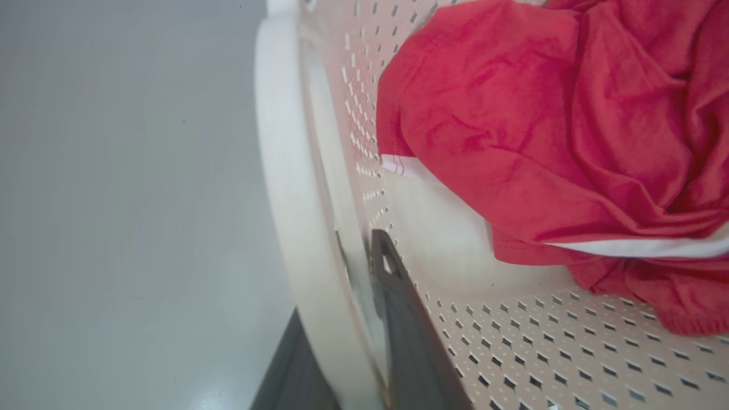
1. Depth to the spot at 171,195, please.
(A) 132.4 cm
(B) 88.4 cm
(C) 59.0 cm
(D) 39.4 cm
D
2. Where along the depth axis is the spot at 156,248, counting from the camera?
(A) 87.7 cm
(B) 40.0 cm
B
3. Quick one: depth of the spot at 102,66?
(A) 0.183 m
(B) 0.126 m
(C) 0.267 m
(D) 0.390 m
D
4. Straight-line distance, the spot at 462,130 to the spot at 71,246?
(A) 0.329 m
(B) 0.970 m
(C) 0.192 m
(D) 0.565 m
D
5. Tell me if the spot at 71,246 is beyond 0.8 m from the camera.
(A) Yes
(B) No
B
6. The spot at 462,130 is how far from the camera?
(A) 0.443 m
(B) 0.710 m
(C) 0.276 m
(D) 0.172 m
D
